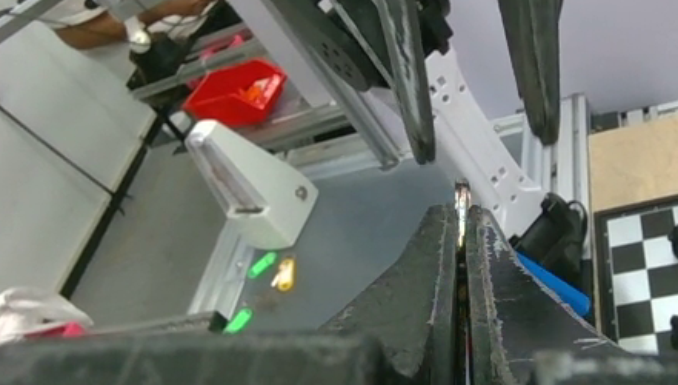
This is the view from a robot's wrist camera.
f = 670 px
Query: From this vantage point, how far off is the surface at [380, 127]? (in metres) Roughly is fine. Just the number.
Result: 0.96
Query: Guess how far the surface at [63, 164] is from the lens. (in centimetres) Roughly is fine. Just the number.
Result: 294
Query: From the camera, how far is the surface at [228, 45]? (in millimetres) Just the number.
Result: 1648
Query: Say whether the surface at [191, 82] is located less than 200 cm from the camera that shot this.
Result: Yes.
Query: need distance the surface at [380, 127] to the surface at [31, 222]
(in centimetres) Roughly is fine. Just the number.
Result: 218
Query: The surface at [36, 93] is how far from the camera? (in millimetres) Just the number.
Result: 2897
